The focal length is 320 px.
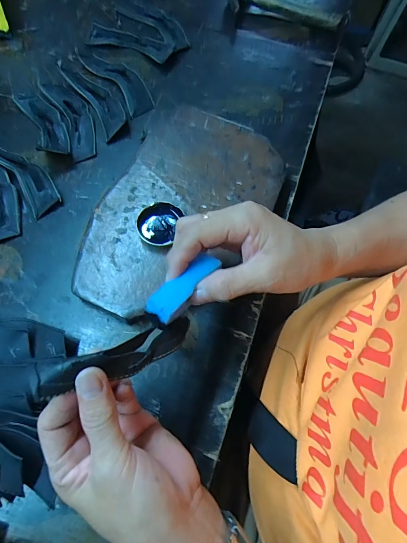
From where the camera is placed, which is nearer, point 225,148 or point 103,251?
point 103,251

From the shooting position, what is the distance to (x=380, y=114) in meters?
1.367

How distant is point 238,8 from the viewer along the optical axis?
508 millimetres

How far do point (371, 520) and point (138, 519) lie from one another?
12.2 cm

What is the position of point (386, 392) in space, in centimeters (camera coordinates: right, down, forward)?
(10.8, 7.1, 18.7)

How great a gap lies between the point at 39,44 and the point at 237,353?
0.555m

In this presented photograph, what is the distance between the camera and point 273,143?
397mm

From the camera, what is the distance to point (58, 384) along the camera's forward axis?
17.9 cm

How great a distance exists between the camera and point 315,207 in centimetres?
103.5

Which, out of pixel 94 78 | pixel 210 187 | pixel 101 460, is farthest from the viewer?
pixel 94 78

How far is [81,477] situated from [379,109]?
5.454ft

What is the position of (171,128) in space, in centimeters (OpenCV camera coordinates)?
(-4.0, -17.8, 39.7)

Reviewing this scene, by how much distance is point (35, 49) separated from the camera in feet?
1.613

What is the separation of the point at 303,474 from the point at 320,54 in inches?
20.79

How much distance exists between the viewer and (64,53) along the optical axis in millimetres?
483

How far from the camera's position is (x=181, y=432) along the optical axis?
27.3 centimetres

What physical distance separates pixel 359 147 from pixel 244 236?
1.372m

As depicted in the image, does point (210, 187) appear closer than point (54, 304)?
No

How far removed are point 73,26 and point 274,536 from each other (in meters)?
0.715

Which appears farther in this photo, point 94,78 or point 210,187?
point 94,78

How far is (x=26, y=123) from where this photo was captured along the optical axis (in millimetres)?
424

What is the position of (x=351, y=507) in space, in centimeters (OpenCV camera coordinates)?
(8.1, 13.0, 17.6)

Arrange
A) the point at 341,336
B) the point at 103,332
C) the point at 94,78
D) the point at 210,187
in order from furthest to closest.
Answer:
the point at 94,78 → the point at 210,187 → the point at 103,332 → the point at 341,336
